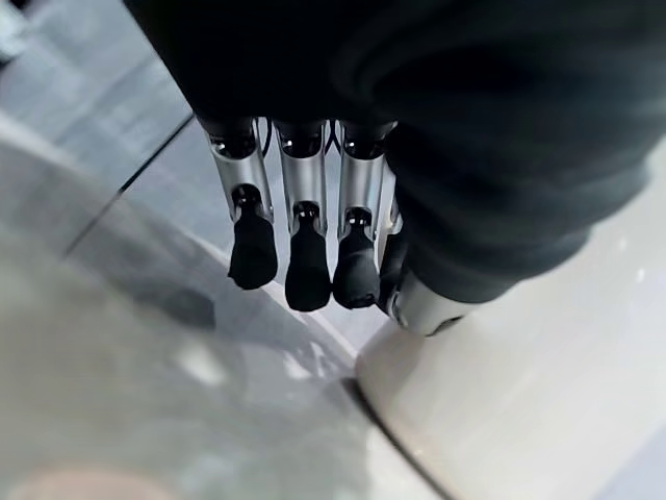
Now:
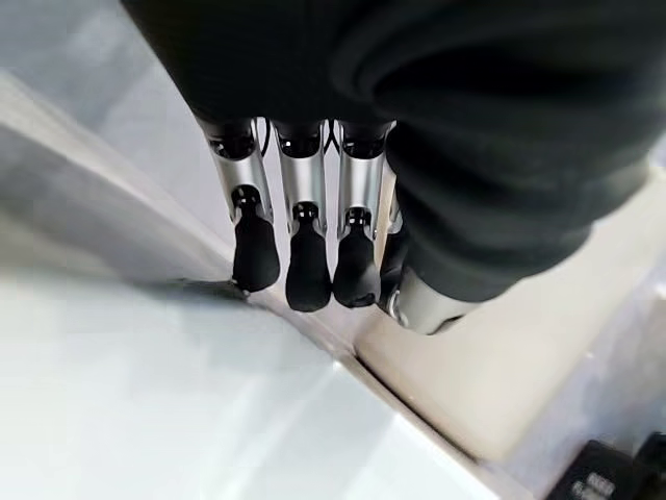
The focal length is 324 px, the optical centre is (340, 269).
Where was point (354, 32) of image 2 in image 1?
on the gripper
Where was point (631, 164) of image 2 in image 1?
on the gripper
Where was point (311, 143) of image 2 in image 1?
on the gripper
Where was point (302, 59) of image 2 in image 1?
on the gripper
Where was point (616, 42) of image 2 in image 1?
on the gripper
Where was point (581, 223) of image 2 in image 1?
on the gripper
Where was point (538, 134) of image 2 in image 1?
on the gripper
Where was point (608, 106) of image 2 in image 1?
on the gripper
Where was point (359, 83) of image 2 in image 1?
on the gripper
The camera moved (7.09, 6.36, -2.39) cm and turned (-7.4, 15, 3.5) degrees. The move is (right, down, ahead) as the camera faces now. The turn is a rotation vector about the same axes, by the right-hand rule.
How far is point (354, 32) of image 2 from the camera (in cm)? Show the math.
In image 1: it moves with the camera, so can't triangulate
Depth ≈ 5.4 cm
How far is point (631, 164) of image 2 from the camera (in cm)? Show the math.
In image 1: it moves with the camera, so can't triangulate
Depth ≈ 5.0 cm
